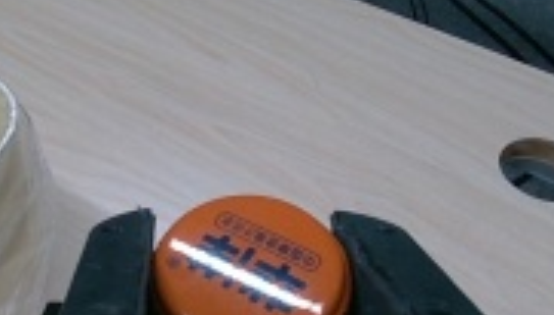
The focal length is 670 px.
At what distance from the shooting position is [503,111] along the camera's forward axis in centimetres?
43.0

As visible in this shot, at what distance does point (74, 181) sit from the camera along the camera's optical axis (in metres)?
0.371

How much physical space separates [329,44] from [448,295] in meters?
0.401

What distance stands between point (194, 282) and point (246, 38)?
397mm

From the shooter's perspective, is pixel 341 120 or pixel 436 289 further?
pixel 341 120

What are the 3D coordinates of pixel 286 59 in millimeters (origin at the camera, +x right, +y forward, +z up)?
(5, 456, 64)

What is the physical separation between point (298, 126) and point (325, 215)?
0.070m

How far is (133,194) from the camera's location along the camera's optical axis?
1.200 feet

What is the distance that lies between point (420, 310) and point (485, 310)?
0.890 feet

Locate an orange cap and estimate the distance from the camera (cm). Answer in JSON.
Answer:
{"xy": [249, 273], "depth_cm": 8.8}

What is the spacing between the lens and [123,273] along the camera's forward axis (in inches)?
3.17

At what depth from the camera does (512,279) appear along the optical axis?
1.120 feet

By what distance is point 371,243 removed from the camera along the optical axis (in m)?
0.093

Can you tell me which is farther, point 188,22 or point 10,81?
point 188,22

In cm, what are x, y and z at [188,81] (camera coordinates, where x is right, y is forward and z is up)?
(-5.9, 43.6, 4.9)

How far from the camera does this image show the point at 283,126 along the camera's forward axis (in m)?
0.410

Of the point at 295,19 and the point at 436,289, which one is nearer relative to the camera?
the point at 436,289

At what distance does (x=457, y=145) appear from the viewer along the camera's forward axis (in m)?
0.406
